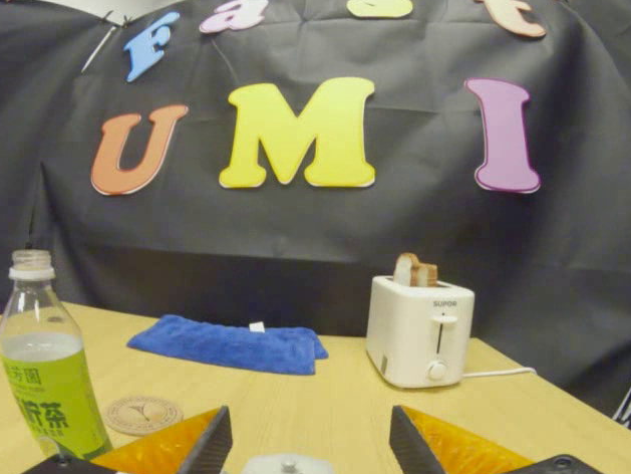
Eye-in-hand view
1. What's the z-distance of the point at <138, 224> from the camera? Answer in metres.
0.75 m.
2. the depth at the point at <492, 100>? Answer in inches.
23 in.
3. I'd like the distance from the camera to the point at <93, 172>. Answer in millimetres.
813 mm.
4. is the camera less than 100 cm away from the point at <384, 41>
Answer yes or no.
Yes.
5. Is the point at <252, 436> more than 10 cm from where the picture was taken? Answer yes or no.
Yes.
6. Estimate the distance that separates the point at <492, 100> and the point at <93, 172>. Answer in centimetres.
112 cm.
